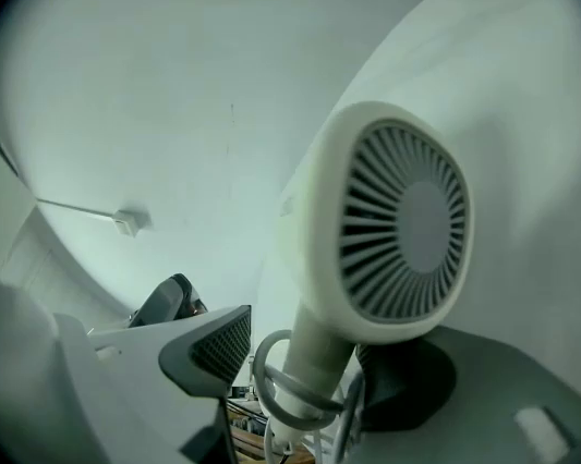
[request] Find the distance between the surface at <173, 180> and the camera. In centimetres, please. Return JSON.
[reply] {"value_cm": 41.3}
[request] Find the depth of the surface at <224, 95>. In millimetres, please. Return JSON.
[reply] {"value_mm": 280}
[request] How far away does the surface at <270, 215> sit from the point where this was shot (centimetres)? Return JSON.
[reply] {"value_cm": 50.1}
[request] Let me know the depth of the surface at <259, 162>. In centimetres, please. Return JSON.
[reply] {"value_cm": 39.2}
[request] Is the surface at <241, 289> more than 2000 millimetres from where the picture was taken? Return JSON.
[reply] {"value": false}
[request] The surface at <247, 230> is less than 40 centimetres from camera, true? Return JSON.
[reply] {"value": false}
